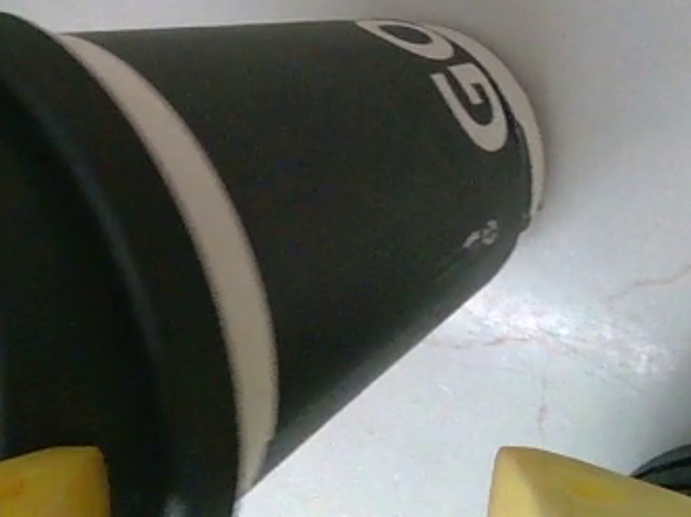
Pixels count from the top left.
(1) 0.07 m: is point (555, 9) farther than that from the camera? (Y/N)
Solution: Y
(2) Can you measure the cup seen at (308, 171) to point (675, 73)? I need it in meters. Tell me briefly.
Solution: Looks like 0.088 m.
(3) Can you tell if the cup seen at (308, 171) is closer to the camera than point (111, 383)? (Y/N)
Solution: N
